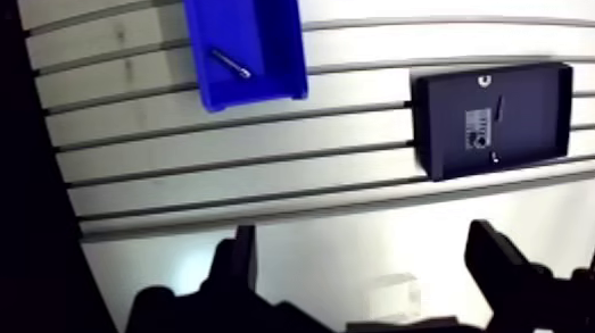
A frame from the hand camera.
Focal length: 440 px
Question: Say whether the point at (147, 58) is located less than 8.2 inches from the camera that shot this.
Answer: No

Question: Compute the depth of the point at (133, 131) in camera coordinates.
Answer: Around 19.0 inches.

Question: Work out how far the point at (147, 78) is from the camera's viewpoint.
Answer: Close to 18.2 inches.

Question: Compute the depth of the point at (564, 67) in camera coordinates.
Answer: Maybe 18.5 inches.

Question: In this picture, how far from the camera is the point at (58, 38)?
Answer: Its depth is about 17.0 inches.

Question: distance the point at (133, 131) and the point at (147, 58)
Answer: Looks like 3.5 inches.

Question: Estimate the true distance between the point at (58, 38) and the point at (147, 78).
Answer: My estimate is 4.7 inches.

